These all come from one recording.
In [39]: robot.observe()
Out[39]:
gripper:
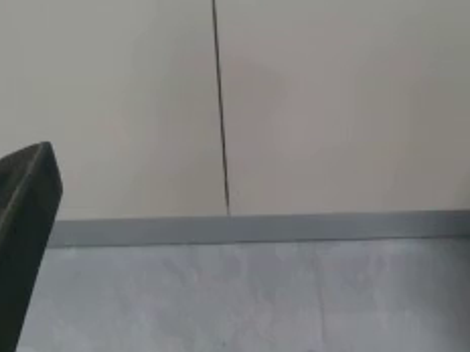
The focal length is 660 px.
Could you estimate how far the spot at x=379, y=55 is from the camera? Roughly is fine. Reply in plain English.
The estimated depth of the spot at x=379, y=55 from the camera is 74 centimeters.
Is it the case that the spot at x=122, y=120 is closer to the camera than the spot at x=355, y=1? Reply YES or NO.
NO
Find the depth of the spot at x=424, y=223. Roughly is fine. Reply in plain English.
The camera's distance to the spot at x=424, y=223 comes out to 105 centimeters.
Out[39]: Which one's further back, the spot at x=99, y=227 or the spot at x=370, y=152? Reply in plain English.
Looking at the spot at x=99, y=227 and the spot at x=370, y=152, the one further back is the spot at x=99, y=227.
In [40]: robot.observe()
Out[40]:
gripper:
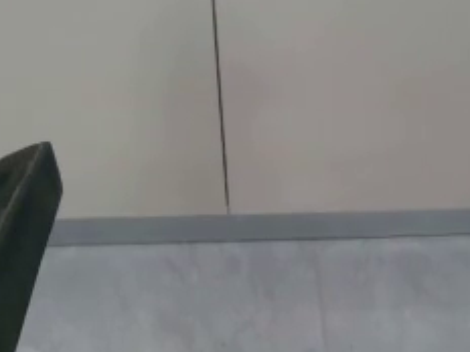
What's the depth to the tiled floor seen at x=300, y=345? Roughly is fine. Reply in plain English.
The tiled floor seen at x=300, y=345 is at a depth of 92 centimeters.
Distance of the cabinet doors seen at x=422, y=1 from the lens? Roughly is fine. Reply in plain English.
The distance from the camera to the cabinet doors seen at x=422, y=1 is 69 centimeters.
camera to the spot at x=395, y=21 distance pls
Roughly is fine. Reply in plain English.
The camera's distance to the spot at x=395, y=21 comes out to 71 centimeters.
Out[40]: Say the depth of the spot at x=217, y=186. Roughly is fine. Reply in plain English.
Measured from the camera, the spot at x=217, y=186 is 91 centimeters away.
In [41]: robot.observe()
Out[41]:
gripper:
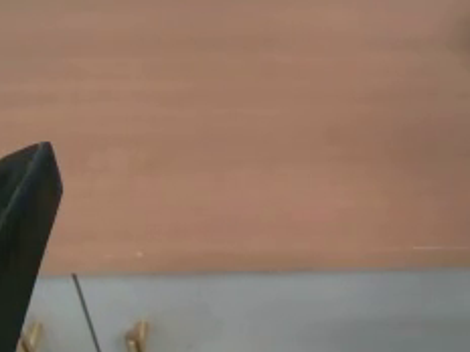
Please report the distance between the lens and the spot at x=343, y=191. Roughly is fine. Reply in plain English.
Looking through the camera, the spot at x=343, y=191 is about 46 centimeters away.
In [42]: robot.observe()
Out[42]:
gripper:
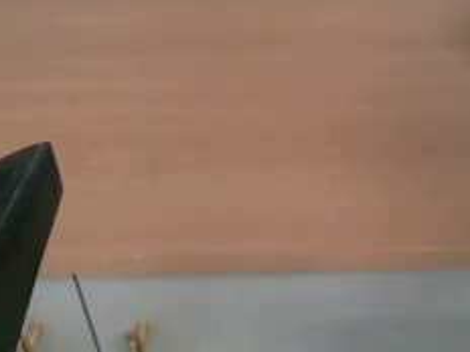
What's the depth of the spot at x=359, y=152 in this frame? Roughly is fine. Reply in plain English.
The camera depth at the spot at x=359, y=152 is 49 centimeters.
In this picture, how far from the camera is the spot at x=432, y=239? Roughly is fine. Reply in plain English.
Measured from the camera, the spot at x=432, y=239 is 42 centimeters away.
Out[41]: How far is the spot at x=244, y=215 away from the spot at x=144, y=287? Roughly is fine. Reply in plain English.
The direct distance between the spot at x=244, y=215 and the spot at x=144, y=287 works out to 8 centimeters.
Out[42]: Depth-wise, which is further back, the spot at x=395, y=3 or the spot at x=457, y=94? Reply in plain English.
Between the spot at x=457, y=94 and the spot at x=395, y=3, the one that lies farther from the camera is the spot at x=395, y=3.
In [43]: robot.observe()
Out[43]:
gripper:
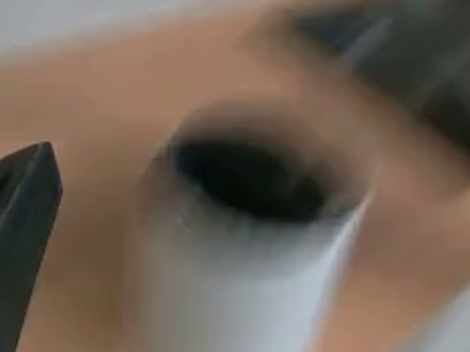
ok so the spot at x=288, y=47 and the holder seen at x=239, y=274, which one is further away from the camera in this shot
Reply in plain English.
In terms of distance to the camera, between the spot at x=288, y=47 and the holder seen at x=239, y=274 the larger belongs to the spot at x=288, y=47.
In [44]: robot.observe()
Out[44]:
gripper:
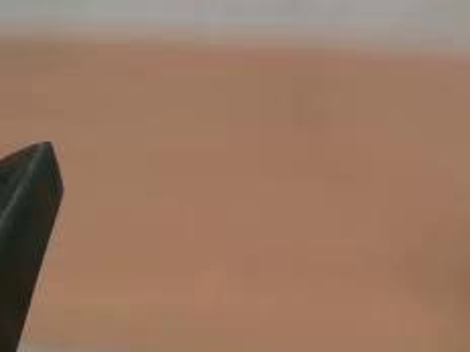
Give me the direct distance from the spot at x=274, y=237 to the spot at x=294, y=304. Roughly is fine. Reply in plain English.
The segment joining the spot at x=274, y=237 and the spot at x=294, y=304 has a length of 7 centimeters.
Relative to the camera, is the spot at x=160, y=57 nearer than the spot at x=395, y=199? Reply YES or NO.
NO
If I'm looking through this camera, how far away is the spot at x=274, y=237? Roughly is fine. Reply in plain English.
Seen from the camera, the spot at x=274, y=237 lies at a depth of 54 centimeters.
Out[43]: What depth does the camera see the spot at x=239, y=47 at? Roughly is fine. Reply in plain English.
The distance between the lens and the spot at x=239, y=47 is 98 centimeters.
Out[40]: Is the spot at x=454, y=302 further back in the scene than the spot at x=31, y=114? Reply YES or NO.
YES
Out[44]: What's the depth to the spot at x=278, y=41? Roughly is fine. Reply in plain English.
Seen from the camera, the spot at x=278, y=41 lies at a depth of 82 centimeters.
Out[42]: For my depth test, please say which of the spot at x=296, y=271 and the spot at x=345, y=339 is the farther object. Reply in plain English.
Of the spot at x=296, y=271 and the spot at x=345, y=339, the more remote from the camera is the spot at x=345, y=339.
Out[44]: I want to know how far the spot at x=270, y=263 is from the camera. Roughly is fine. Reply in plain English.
The picture puts the spot at x=270, y=263 at a depth of 52 centimeters.
